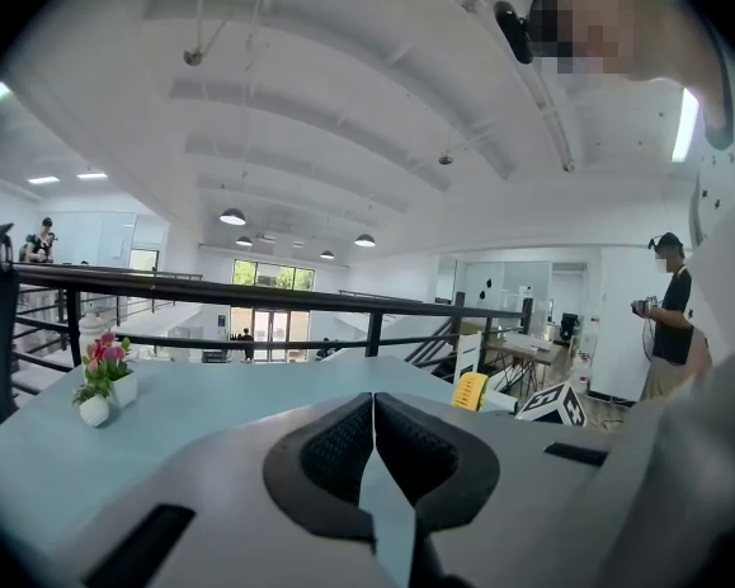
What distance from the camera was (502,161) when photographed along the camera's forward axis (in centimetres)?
266.5

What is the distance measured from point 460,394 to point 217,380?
2.021 feet

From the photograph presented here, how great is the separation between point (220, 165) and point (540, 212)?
6.587m

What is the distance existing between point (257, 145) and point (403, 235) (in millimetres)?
4309

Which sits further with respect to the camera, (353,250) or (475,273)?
(353,250)

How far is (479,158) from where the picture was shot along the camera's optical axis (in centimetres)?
279.8

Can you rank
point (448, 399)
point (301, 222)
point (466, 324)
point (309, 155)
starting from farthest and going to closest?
point (301, 222), point (466, 324), point (309, 155), point (448, 399)

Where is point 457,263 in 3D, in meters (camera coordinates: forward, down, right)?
(5.483, -0.939, 2.732)

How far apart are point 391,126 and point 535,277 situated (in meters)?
4.697

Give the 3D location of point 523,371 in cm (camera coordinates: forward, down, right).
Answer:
(248.6, 125.8, 255.9)

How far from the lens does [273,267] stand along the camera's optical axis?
6.105 metres

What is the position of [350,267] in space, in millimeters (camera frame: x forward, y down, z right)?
(7173, -1009, -622)

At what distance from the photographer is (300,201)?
5018 mm

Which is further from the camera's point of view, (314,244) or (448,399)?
(314,244)

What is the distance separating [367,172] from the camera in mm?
3951

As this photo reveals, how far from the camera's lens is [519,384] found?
2261 millimetres

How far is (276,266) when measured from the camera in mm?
6155

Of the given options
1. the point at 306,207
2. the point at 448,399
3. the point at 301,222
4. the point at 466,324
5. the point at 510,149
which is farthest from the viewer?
the point at 301,222

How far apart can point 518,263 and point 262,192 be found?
23.254ft

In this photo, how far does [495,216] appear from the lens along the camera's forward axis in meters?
3.331

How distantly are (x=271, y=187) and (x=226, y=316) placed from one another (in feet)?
15.776

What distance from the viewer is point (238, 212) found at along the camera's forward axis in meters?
3.177

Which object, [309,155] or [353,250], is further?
[353,250]
